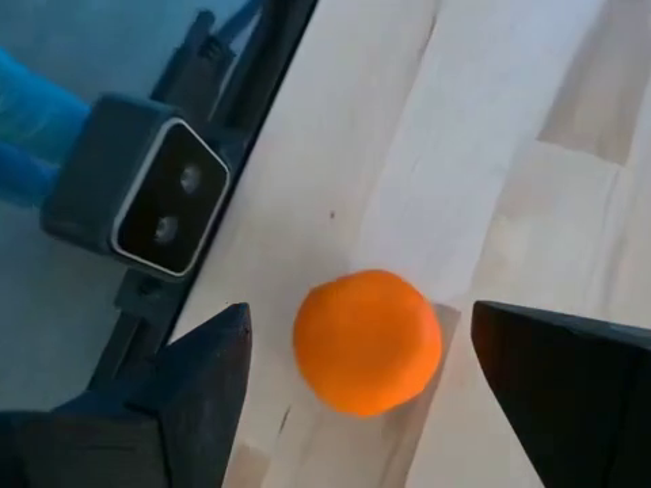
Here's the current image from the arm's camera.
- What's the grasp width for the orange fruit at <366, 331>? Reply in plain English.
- Looks like 4.2 cm.
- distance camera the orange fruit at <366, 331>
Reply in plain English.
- Maybe 12.3 cm.
